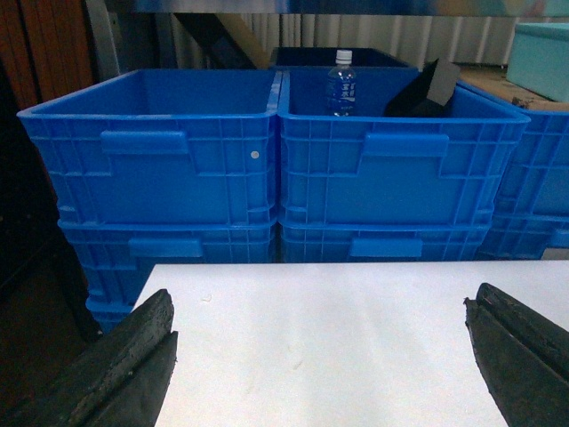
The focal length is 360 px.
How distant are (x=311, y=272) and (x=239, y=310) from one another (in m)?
0.118

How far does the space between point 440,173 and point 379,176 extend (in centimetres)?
8.1

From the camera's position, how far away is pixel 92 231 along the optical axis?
51.5cm

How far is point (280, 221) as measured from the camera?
524mm

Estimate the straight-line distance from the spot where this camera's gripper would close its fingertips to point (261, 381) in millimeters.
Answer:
299

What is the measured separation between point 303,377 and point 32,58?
85.7cm

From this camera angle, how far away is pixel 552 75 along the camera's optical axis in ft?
1.854

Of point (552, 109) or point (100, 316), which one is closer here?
point (552, 109)

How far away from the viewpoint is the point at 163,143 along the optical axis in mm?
433

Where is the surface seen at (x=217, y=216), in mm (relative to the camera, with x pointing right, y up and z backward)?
(-106, 8, -504)

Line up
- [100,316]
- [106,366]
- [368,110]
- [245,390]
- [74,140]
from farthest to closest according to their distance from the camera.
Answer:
1. [368,110]
2. [100,316]
3. [74,140]
4. [245,390]
5. [106,366]

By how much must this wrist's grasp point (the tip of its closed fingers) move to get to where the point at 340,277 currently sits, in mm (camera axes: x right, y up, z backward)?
(56, -54, -401)

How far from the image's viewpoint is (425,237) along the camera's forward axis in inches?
20.82

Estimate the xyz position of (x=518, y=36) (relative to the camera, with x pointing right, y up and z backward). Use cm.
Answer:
(42.7, 35.3, -68.2)

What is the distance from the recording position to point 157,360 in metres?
0.093

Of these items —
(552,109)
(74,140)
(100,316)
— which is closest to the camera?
(74,140)

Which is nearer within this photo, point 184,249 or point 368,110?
point 184,249

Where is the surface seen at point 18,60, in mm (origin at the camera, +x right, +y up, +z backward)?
(-587, 344, -764)

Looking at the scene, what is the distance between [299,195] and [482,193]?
251mm

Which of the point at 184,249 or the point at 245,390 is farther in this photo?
the point at 184,249

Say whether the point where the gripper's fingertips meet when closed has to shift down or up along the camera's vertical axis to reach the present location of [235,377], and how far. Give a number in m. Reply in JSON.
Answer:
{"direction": "down", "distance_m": 0.136}

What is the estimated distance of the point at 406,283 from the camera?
0.490 m

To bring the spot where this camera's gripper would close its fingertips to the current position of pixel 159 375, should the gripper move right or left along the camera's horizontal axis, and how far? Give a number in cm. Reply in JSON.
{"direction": "left", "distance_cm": 4.4}

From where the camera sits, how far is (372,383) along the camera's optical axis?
35.9 cm

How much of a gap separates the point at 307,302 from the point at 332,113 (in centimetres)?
46.1

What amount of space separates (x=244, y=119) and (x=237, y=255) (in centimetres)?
20.4

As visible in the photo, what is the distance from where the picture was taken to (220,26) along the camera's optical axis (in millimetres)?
1180
